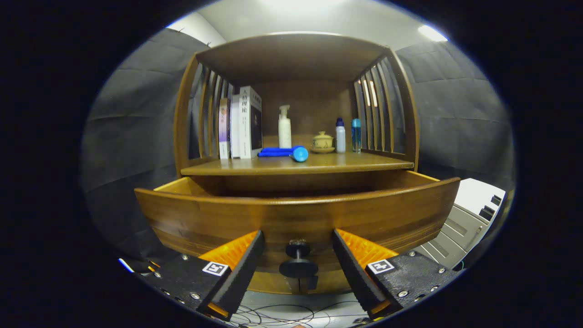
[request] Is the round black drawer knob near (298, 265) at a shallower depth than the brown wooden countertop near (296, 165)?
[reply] yes
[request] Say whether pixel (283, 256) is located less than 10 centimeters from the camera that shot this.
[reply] no
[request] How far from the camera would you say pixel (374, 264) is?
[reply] 6.4 centimeters
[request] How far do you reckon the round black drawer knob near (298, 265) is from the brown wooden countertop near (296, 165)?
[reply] 21.7 centimeters
